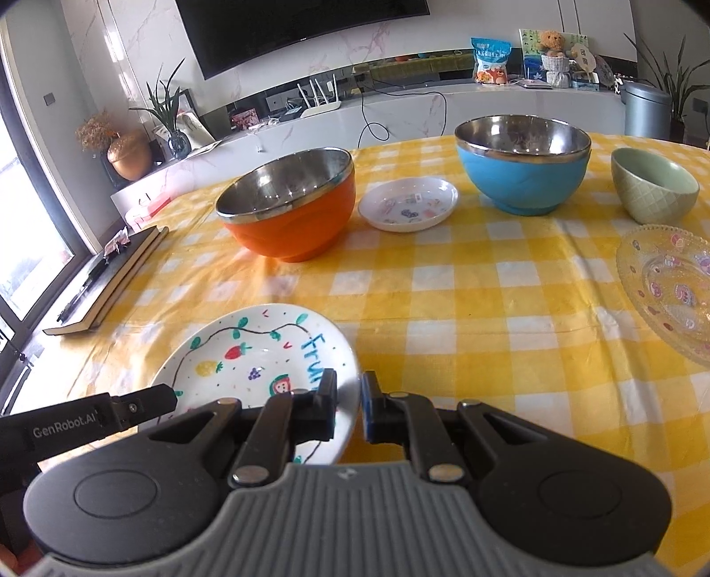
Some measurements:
distance camera the spot at [191, 361]
In centimetres, please.
19.6 centimeters.

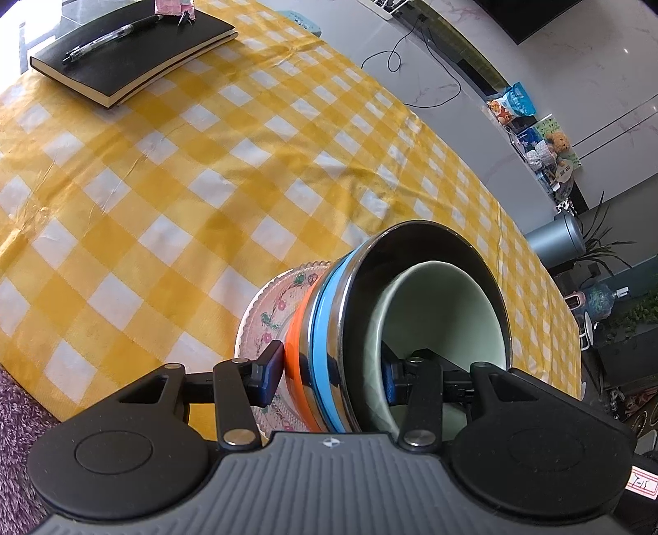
distance camera the spot at [212, 303]
In centimetres, please.
19.1 centimeters.

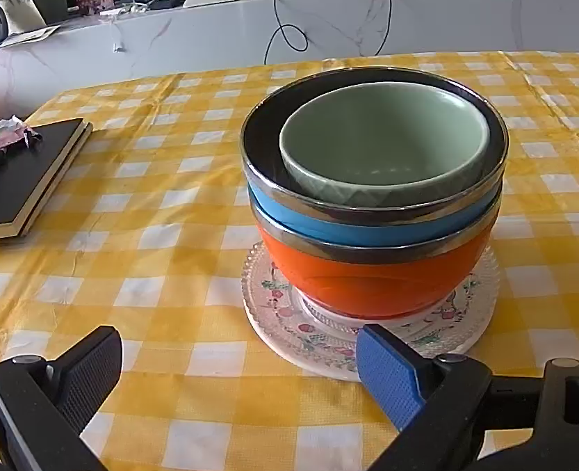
distance camera the spot at [406, 157]
In centimetres, please.
26.8 centimeters.

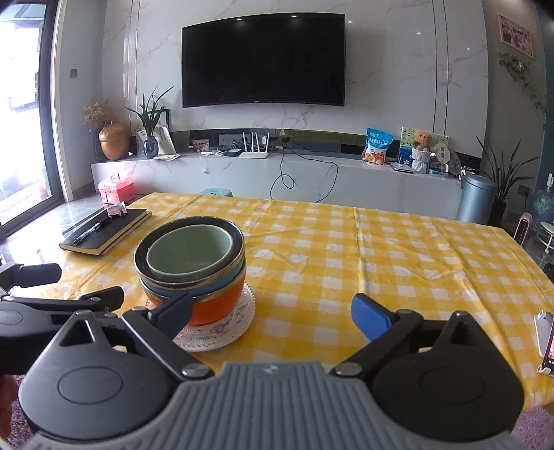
distance camera the spot at [438, 187]
In centimetres, please.
144.4 centimeters.

